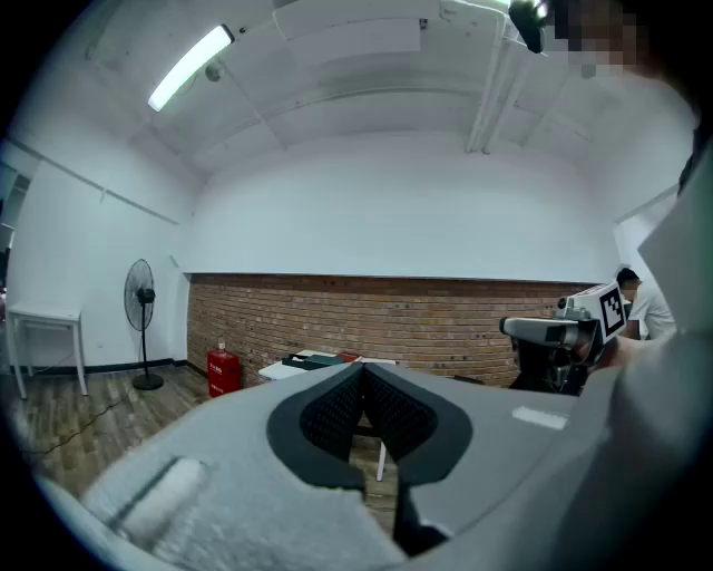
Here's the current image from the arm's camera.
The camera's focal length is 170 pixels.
depth to the point at (462, 214) (feet) = 3.9
depth to the point at (348, 278) (feet) = 4.8
camera range to the point at (245, 173) (feet) = 6.0
sensor-to-point at (260, 222) distance (feet) = 5.3
the point at (353, 184) z-depth (feet) = 4.7
the point at (344, 319) distance from lens (feet) = 4.7
